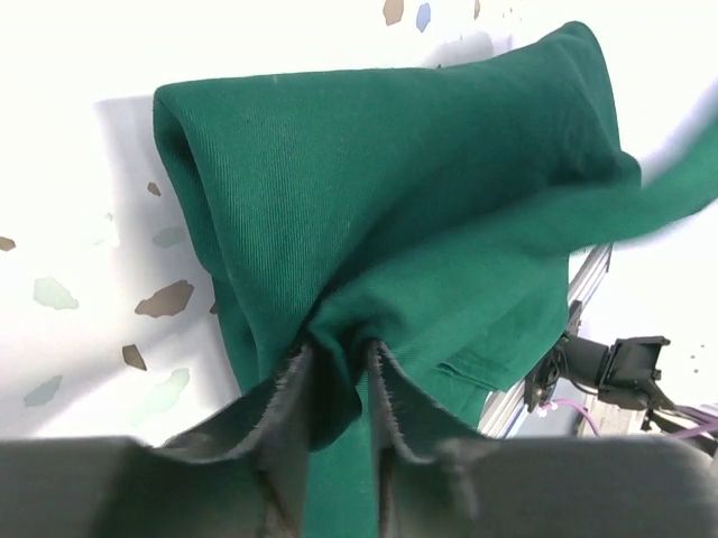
I need to center on the surgical pack at column 393, row 191. Shift left or right?
Right.
How far is the surgical pack at column 393, row 191 beyond where the jaws currently end, along the gripper axis? A rough figure will do.
2 inches.
